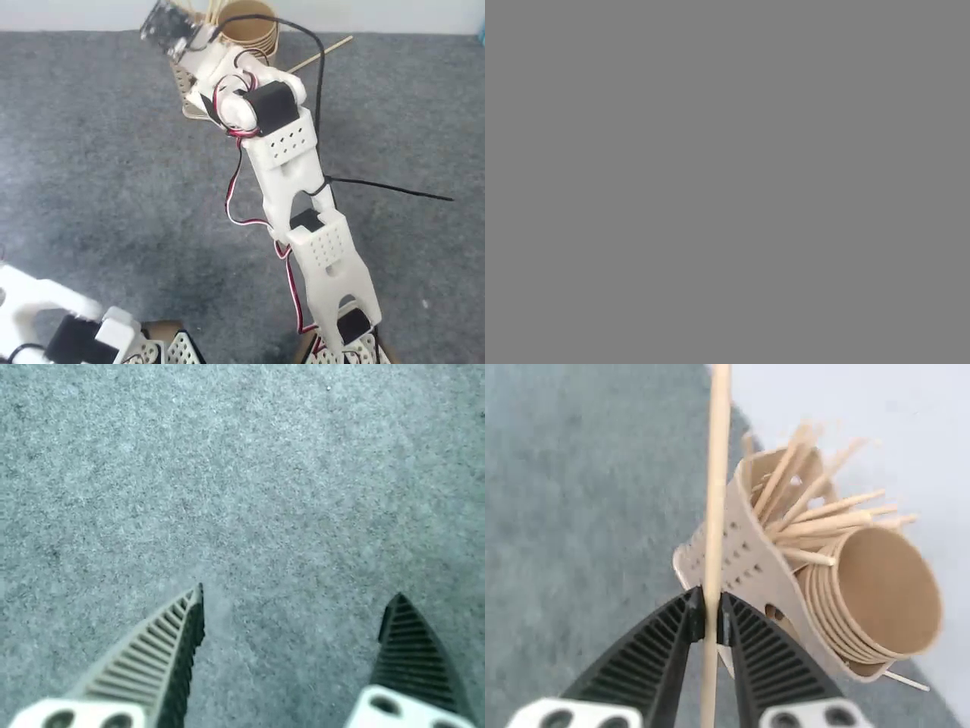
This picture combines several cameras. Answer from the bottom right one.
<question>the point at (905, 705) further from lens than the perforated basket located at (742, 557)
Reply YES or NO.</question>
<answer>YES</answer>
<question>Identify whichever of the point at (755, 602) and the point at (631, 591) lies farther from the camera.</question>
<answer>point at (631, 591)</answer>
<question>If you measured straight from the perforated basket located at (742, 557) to the point at (631, 591) with a ruler, what would you get in inches?</question>
<answer>5.3</answer>
<question>If I drew a straight line from the point at (705, 441) to the point at (508, 585), how long would it be in inches?</question>
<answer>10.0</answer>
<question>what depth is the point at (705, 441) at
Answer in inches.</question>
<answer>16.1</answer>
<question>Which is closer to the camera if you compare the point at (508, 585) and the point at (724, 622)?</question>
<answer>point at (724, 622)</answer>
